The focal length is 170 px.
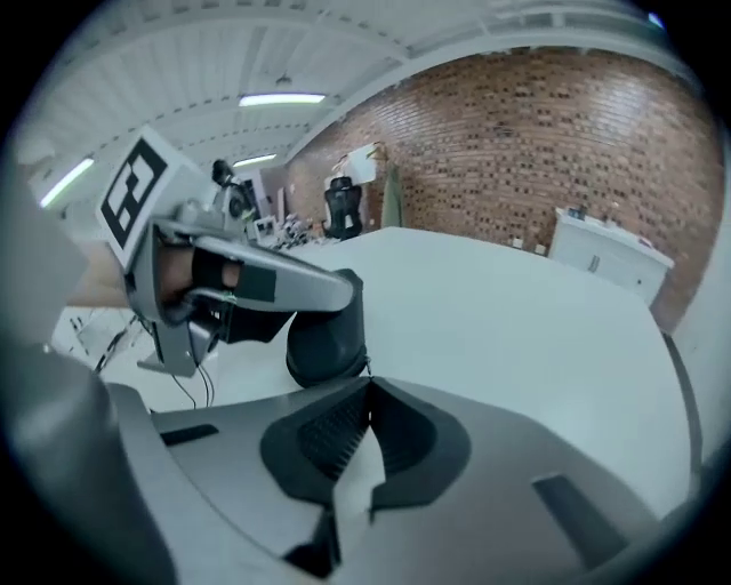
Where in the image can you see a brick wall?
[549, 137]

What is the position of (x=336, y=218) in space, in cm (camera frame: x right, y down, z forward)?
(-42.4, -98.0, 211.3)

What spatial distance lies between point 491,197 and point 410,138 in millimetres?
1236

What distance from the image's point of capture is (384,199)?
1940 millimetres

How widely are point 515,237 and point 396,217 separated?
1353 mm

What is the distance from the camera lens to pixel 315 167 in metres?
3.49

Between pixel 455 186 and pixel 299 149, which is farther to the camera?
pixel 299 149

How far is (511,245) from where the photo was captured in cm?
147.3

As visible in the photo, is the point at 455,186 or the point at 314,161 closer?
the point at 455,186

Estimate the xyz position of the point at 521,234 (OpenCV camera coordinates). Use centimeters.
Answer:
(151.2, -59.5, 134.4)

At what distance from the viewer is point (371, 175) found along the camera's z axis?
77.43 inches

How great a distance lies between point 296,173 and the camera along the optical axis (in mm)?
4361

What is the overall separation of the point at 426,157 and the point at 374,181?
0.99 meters

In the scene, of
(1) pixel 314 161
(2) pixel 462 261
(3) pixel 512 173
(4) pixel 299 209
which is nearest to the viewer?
(2) pixel 462 261

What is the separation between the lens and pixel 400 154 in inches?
75.90

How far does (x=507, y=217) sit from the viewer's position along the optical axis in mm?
1381

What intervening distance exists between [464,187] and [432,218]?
1.865 ft

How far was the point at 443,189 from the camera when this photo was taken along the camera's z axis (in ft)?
5.79
